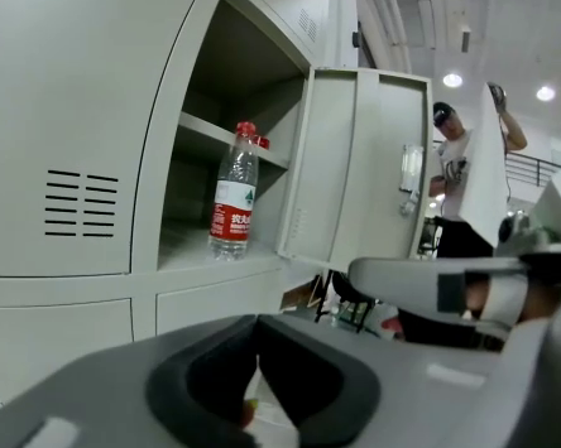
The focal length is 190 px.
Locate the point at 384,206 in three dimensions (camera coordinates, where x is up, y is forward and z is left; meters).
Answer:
(0.032, 0.339, -0.193)

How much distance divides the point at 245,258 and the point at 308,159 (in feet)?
0.738

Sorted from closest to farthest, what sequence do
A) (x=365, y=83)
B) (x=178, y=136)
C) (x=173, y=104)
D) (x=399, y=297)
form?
(x=399, y=297)
(x=173, y=104)
(x=178, y=136)
(x=365, y=83)

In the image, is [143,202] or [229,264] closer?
[143,202]

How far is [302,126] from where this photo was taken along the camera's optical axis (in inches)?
14.06

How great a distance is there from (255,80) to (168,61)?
0.359 m

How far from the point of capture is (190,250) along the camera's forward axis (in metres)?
0.287

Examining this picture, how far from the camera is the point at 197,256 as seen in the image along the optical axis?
10.64 inches

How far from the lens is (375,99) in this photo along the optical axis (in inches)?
12.61

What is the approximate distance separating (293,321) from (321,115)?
15.11 inches

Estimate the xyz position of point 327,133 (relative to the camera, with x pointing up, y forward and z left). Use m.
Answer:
(0.178, 0.356, -0.097)

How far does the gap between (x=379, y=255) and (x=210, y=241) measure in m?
0.301

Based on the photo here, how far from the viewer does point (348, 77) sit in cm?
33.6

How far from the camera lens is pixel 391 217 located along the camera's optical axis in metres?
0.337

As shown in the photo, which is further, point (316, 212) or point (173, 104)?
point (316, 212)

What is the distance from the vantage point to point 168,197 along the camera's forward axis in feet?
1.706

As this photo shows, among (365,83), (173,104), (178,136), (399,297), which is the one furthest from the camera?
(365,83)

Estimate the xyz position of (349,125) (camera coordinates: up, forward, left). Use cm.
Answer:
(18.8, 34.2, -13.7)

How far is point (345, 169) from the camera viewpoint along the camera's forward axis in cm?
34.8

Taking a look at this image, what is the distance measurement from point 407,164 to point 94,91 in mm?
456

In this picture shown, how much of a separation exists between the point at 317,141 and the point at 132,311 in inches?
16.03

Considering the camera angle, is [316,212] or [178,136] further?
[316,212]

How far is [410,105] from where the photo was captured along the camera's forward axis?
1.034 feet
